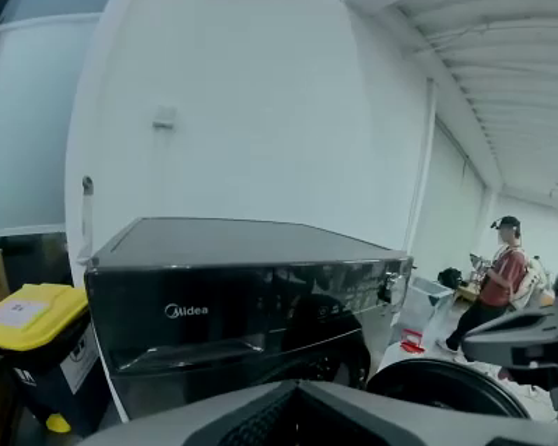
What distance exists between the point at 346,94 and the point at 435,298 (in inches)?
55.66

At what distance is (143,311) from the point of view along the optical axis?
0.184m

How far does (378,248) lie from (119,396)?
0.561 m

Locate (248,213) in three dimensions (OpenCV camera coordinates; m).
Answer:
(-0.144, -0.048, 1.007)

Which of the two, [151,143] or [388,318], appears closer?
[388,318]

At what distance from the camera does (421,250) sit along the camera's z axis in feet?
7.350

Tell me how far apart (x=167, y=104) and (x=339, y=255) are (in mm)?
884

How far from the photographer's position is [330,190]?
1223 mm

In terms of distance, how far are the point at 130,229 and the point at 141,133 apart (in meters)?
0.569

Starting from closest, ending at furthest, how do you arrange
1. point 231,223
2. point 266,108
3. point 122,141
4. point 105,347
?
1. point 105,347
2. point 231,223
3. point 122,141
4. point 266,108

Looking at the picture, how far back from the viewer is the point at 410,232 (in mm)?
1727

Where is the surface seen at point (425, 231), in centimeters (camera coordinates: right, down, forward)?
(173.4, 2.8, 220.7)

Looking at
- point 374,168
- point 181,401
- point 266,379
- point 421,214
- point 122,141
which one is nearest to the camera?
point 181,401

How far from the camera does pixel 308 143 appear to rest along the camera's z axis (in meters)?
1.104

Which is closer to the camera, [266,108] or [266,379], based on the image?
[266,379]

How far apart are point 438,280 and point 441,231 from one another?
0.990m

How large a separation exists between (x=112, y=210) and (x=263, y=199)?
64.8cm

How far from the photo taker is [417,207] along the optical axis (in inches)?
67.41

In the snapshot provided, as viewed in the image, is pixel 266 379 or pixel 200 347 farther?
pixel 266 379

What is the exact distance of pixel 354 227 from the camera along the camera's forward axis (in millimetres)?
1374

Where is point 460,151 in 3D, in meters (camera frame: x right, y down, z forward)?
(2.540, -1.170, 2.475)

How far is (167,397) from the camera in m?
0.194

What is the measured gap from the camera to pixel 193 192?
34.59 inches
